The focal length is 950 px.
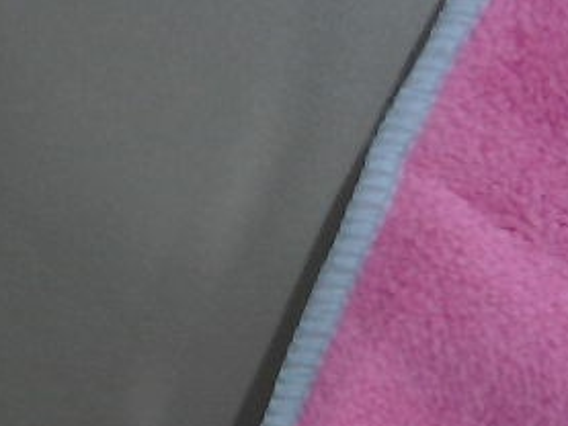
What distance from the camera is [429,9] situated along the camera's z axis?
0.577ft

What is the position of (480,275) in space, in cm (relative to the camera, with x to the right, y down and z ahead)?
(3.4, 1.1, 17.0)

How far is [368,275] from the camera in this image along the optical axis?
0.17 metres

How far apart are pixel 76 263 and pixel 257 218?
0.03 m

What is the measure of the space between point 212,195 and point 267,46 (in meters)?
0.03

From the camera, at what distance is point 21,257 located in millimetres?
155

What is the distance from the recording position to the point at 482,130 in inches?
6.94

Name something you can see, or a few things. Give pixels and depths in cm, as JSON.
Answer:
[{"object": "hem", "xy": [353, 269], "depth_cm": 16.8}]

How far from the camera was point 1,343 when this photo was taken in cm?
15.4

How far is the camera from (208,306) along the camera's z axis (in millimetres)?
165

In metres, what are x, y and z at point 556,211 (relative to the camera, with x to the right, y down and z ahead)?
(0.049, 0.000, 0.178)

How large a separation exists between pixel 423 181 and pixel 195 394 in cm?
5.5

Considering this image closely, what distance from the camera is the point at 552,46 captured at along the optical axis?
179 mm

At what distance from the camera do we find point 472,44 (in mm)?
177

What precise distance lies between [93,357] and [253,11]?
66 mm
